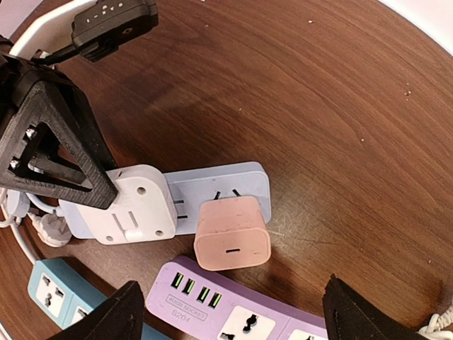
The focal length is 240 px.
[request] In the camera image, is it false that the adapter at [134, 205] isn't on the strip at [219, 190]'s right?
a: no b: yes
[reply] a
[request] If this image were rotated 180 degrees, on which side of the pink plug at [232, 237] would the adapter at [134, 205] be, right or left?
a: left b: right
[reply] b
